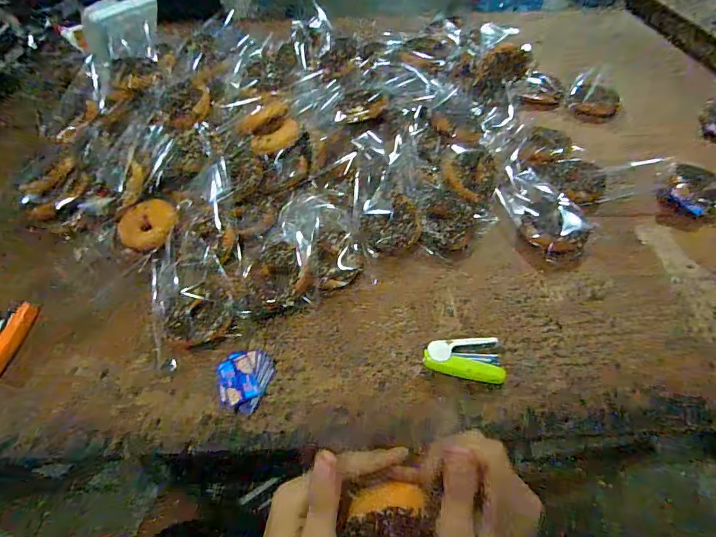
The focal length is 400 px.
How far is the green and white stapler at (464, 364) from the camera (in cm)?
44.9
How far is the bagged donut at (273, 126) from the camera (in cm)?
62.7
